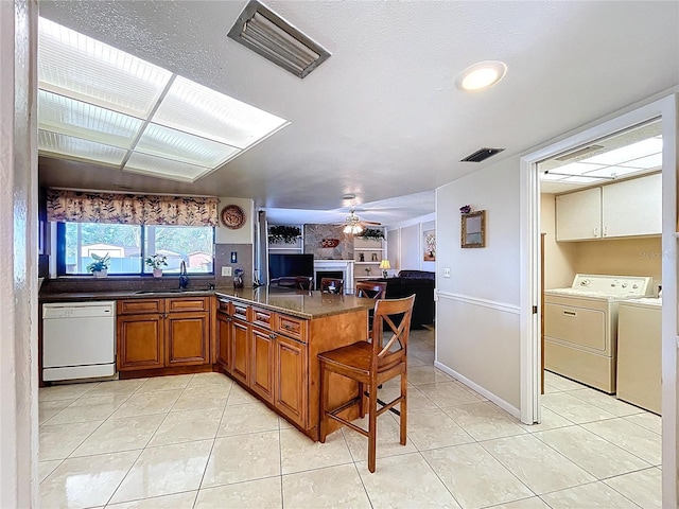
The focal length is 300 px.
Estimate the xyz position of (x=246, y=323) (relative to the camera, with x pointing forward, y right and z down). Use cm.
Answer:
(281, -87, 65)

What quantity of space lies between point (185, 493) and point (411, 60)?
2.46 m

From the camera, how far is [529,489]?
1.68 metres

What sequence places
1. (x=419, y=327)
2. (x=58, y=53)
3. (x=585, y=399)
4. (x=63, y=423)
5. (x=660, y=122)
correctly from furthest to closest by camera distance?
(x=419, y=327) → (x=585, y=399) → (x=63, y=423) → (x=660, y=122) → (x=58, y=53)

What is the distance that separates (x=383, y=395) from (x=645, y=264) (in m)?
3.03

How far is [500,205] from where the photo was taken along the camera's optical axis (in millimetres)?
2652

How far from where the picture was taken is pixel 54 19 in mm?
1070

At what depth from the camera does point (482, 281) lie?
2.86m

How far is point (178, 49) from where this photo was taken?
1.20m

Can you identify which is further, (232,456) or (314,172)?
(314,172)

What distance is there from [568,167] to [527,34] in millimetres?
2202

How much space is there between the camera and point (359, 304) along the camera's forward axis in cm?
252

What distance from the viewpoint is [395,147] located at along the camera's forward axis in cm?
224

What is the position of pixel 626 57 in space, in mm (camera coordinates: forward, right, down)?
(1263, 1212, -831)

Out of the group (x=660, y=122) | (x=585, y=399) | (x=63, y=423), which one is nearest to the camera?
(x=660, y=122)

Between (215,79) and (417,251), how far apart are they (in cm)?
691

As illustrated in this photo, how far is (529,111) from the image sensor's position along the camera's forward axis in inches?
67.2

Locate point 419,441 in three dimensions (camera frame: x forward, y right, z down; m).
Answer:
(2.11, 0.56, 1.32)

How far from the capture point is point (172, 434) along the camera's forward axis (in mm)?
2205

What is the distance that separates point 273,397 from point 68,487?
125 cm

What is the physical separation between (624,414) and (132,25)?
159 inches

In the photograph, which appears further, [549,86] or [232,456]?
[232,456]

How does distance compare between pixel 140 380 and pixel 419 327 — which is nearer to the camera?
pixel 140 380
